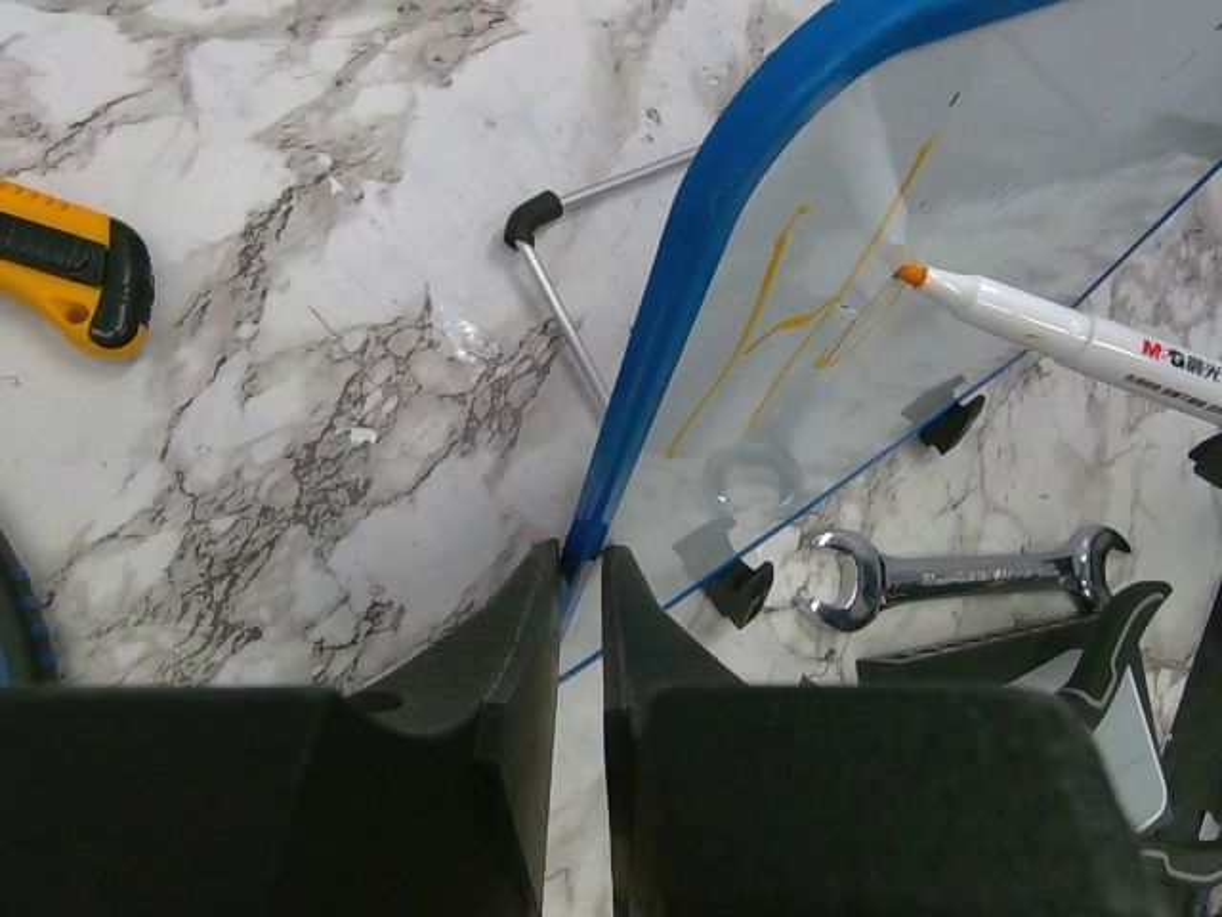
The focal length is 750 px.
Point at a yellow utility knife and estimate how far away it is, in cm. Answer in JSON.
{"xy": [73, 262], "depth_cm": 19.7}
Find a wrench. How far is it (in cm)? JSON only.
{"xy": [875, 581], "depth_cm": 31.3}
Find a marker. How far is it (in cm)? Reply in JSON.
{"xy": [1100, 348], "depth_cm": 12.5}
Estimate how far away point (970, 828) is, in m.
0.030
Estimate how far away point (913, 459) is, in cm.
34.9
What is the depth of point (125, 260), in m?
0.206
